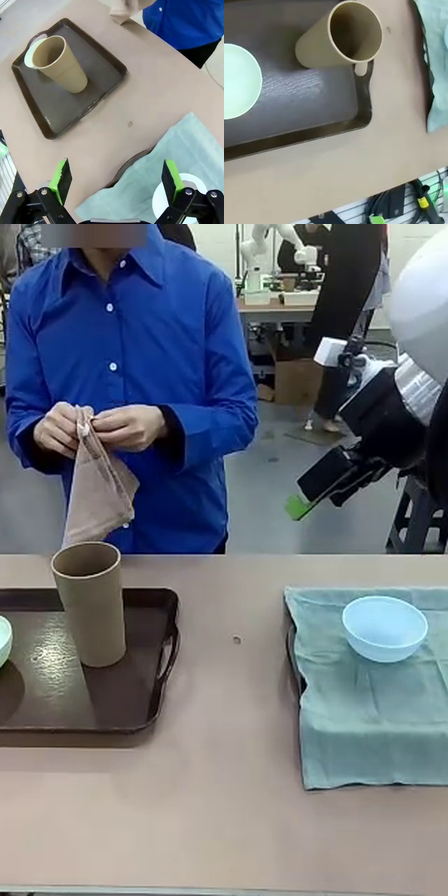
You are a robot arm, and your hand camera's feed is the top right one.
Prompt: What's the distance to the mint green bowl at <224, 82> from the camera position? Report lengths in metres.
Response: Looks like 0.423 m.

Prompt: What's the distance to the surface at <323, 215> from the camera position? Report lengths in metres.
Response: Looks like 0.676 m.

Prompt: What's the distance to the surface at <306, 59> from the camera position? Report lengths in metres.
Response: Looks like 0.452 m.

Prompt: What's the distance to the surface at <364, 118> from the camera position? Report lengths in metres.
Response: Looks like 0.545 m.

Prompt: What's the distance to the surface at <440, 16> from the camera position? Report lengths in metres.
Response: Looks like 0.649 m.

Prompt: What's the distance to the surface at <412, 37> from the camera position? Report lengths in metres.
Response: Looks like 0.621 m.

